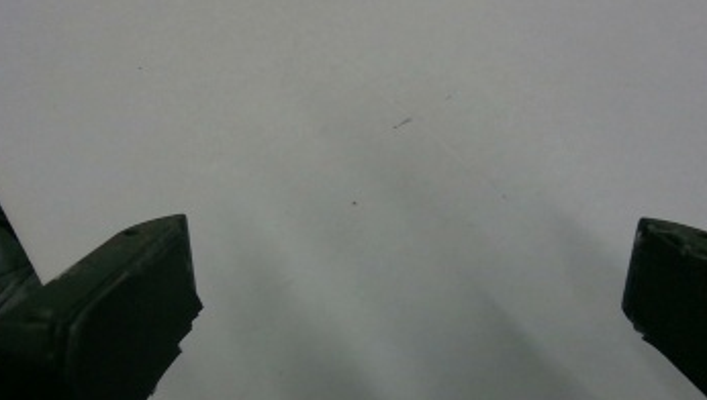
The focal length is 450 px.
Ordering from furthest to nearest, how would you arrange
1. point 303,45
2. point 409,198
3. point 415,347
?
point 303,45
point 409,198
point 415,347

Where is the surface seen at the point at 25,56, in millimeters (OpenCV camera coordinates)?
(-130, -57, 180)

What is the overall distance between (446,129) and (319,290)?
0.069 meters

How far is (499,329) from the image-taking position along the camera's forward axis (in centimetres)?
12.2

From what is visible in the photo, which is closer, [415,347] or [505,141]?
[415,347]

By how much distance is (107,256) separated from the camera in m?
0.070

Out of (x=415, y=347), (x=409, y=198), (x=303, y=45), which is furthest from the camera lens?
(x=303, y=45)

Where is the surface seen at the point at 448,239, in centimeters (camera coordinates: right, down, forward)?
(2.9, 1.2, 13.5)

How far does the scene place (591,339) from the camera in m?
0.119

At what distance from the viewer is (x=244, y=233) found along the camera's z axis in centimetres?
14.0

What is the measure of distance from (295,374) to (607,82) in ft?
0.478

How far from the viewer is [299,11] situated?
0.183m

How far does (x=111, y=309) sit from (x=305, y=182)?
8.9cm

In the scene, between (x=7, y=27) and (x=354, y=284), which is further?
(x=7, y=27)

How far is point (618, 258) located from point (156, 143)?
15.5cm

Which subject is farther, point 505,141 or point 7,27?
point 7,27

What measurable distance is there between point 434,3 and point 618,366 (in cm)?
14.7

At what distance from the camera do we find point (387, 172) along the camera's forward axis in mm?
146

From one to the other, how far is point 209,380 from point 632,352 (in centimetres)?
11.5

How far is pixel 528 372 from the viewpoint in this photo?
0.116 meters

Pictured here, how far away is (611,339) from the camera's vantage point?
118 mm

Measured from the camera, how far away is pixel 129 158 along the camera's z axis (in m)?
0.155

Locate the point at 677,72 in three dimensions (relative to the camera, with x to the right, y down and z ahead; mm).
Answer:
(119, -47, 157)
